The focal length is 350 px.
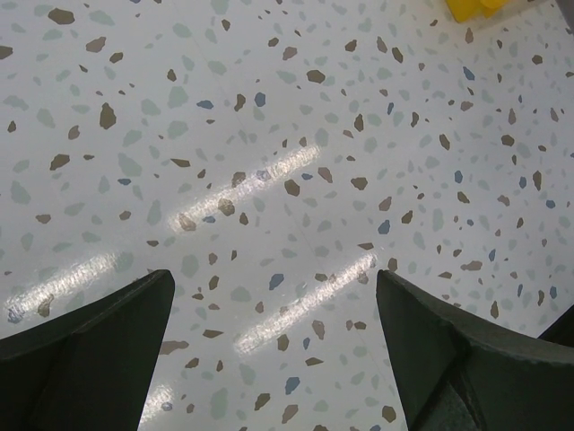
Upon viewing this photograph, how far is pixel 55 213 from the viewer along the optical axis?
30.4 centimetres

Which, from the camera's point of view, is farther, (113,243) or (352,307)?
(352,307)

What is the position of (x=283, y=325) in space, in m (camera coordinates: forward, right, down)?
(0.347, -0.009, 0.106)

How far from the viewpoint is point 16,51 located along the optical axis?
12.21 inches

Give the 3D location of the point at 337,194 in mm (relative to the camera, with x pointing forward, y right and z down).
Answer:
(378, 48, -26)

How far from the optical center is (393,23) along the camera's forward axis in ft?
1.383

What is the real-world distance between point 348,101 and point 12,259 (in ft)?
1.175

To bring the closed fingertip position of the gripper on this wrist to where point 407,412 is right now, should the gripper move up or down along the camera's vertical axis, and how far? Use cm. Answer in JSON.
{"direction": "down", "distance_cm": 3.8}

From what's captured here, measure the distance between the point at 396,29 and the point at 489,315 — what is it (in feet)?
1.188

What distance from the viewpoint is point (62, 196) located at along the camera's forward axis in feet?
1.008

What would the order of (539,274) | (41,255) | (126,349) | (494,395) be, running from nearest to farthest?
(494,395) → (126,349) → (41,255) → (539,274)

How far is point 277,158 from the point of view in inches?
14.34

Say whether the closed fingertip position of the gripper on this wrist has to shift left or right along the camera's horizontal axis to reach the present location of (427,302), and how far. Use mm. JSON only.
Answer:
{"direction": "right", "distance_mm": 49}

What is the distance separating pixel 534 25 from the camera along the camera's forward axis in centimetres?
48.4

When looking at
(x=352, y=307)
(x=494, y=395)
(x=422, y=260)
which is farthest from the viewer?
(x=422, y=260)

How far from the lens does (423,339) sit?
0.097 meters

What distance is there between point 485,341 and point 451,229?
36.7cm

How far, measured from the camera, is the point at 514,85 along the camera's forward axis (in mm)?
463

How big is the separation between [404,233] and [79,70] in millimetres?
367

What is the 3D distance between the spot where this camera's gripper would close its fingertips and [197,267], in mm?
202

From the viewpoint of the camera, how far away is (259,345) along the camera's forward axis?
0.339 meters

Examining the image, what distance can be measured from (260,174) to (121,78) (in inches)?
6.32

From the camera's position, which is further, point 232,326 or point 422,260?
point 422,260

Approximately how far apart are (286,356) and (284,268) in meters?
0.086

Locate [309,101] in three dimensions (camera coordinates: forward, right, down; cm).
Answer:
(38.1, 1.9, -12.7)

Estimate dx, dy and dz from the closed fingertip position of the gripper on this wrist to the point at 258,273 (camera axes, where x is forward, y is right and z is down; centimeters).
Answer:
(19.8, -2.5, 3.0)

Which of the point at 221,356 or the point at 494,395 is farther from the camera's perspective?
the point at 221,356
